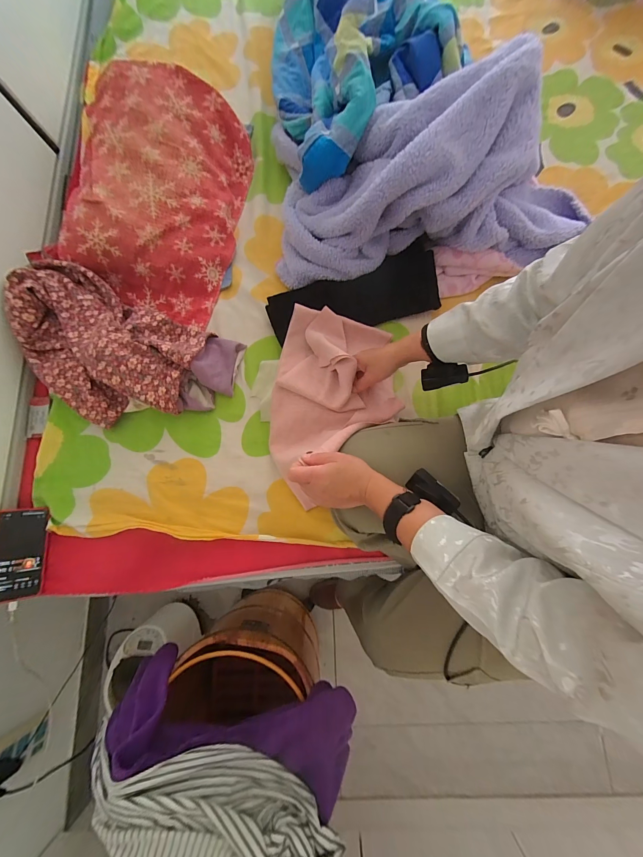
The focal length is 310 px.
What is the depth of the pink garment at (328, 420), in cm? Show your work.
Edges: (351, 319), (307, 509)
True size ~ 35.2 cm
Size in pixels = sqrt((351 - 307)**2 + (509 - 319)**2) = 195 px
Depth = focal length * true size / size in pixels = 310 * 35.2 / 195 = 56.0 cm
